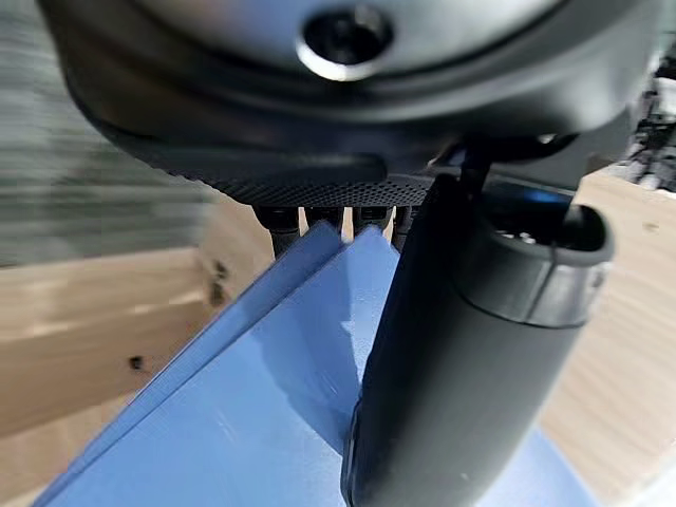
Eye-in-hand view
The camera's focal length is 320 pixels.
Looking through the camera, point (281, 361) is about 11.3 cm away.
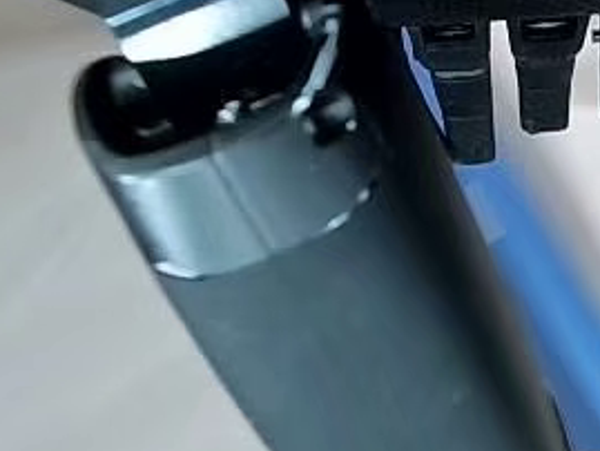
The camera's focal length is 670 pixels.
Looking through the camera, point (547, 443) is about 7.7 cm away.
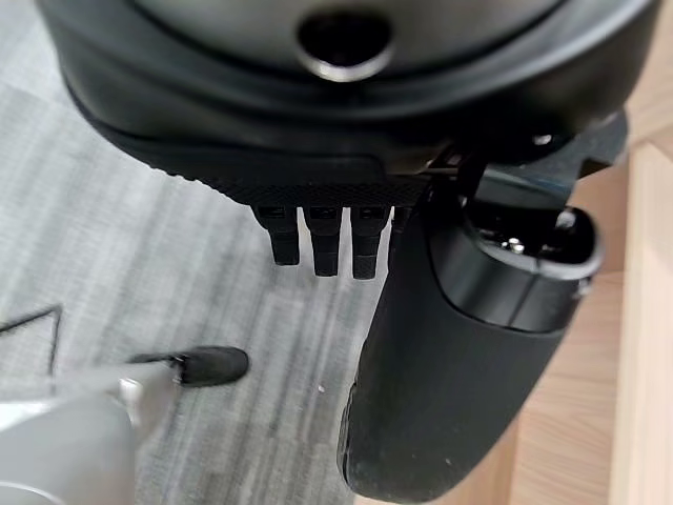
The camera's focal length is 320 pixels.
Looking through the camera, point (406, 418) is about 6.7 cm away.
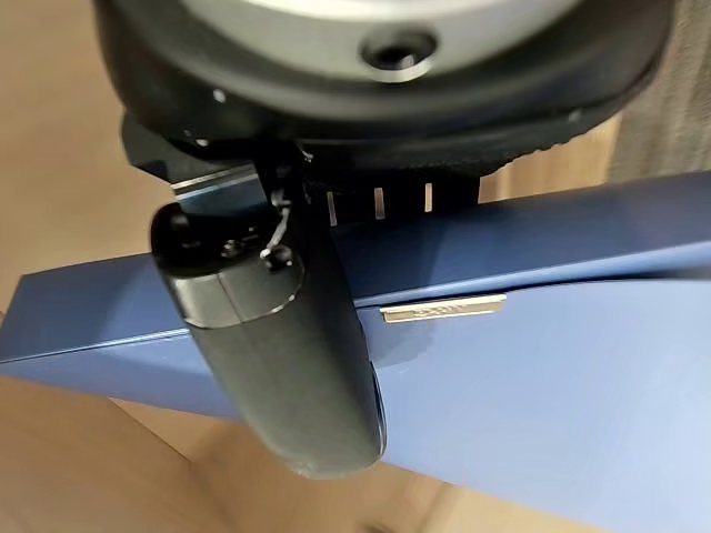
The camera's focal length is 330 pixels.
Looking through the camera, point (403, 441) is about 15.0 cm away.
